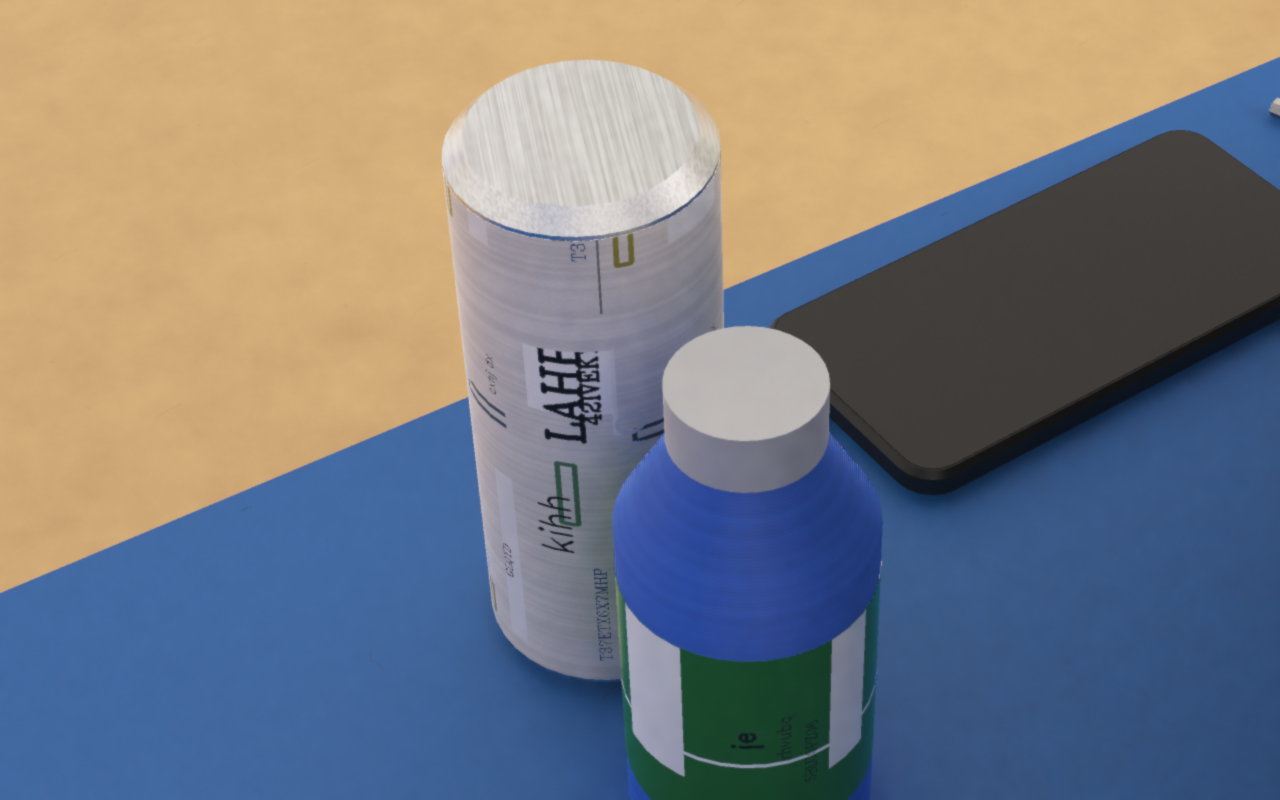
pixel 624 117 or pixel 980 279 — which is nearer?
pixel 624 117

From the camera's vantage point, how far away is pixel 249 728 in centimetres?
54.4

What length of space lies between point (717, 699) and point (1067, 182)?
23.8cm

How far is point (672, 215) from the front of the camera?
0.462 metres

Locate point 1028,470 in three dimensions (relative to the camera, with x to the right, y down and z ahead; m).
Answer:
(0.092, 0.017, 0.592)

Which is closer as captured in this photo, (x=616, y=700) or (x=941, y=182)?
(x=616, y=700)

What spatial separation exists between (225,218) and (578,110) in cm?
121.4

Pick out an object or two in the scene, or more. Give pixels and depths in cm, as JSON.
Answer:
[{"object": "phone", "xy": [1048, 310], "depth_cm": 62.0}]

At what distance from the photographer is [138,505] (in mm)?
1472

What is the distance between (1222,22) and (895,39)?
0.233m

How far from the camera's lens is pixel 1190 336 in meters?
0.612

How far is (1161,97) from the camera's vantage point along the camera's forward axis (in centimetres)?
172.1

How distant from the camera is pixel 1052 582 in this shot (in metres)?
0.566

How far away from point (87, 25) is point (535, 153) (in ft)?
4.693

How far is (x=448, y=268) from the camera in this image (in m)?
1.617

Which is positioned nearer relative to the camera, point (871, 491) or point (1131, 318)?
point (871, 491)

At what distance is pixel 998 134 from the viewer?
169.8 centimetres

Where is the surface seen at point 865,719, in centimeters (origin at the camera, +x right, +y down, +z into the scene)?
(4.5, 6.3, 49.6)
